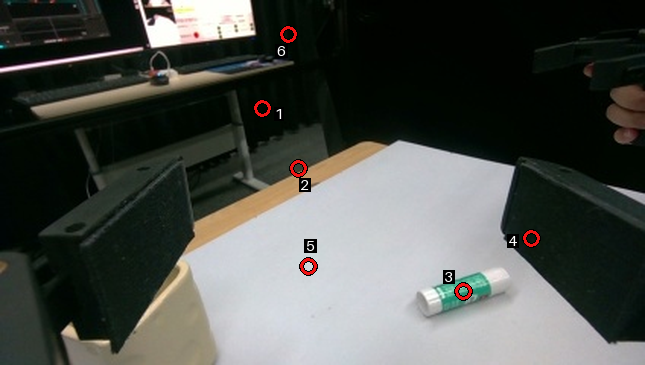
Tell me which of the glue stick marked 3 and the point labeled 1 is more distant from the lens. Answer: the point labeled 1
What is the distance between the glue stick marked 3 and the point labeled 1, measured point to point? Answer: 91.3 inches
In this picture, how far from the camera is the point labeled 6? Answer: 95.7 inches
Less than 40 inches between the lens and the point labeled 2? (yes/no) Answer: no
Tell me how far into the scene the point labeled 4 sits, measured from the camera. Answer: 3.5 inches
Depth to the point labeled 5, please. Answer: 16.3 inches
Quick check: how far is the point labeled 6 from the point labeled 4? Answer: 102.8 inches
